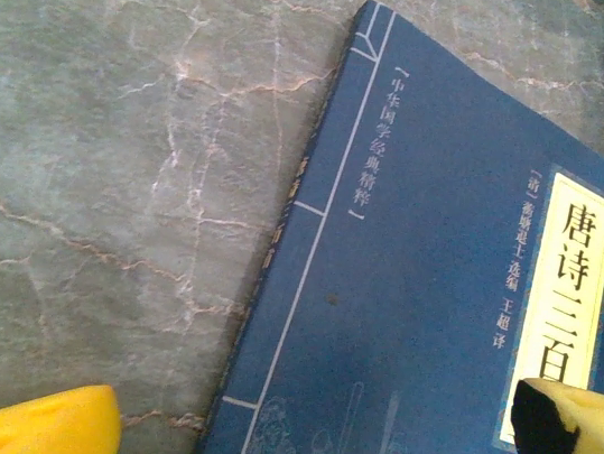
the point at (118, 210) distance from viewpoint:
0.101 m
the point at (539, 345) depth from viewpoint:
0.138 m
depth offset the point at (510, 65) relative to the point at (238, 313):
0.059 m
the point at (136, 21) z-depth:
0.108 m
